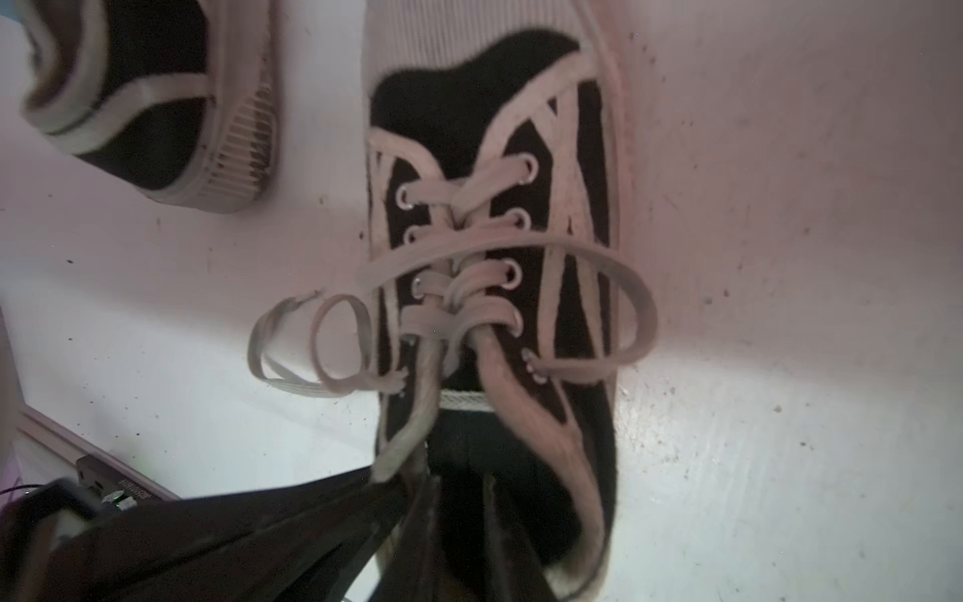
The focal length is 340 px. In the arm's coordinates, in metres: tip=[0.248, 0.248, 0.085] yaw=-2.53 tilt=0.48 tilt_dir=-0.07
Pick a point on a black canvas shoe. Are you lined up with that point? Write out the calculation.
Black canvas shoe: pixel (152, 97)
Going straight down, the gripper lands at: (526, 387)
Error right in the image ≈ -0.144 m
Error up in the image ≈ 0.120 m
Image right, in the arm's axes = (cos(yaw), sin(yaw)) = (cos(-2.53), sin(-2.53)) = (-0.819, -0.574)
Image up, in the arm's axes = (-sin(yaw), cos(yaw)) = (0.574, -0.819)
Move = error right · image right + error up · image up = -0.144 · (-0.819, -0.574) + 0.120 · (0.574, -0.819) = (0.187, -0.016) m
Goal = tip + move = (0.248, 0.248) + (0.187, -0.016) = (0.435, 0.232) m
Length of the move = √(0.187² + (-0.016)²) = 0.188 m
Lined up (within 0.02 m)? 0.188 ≥ 0.02, so no
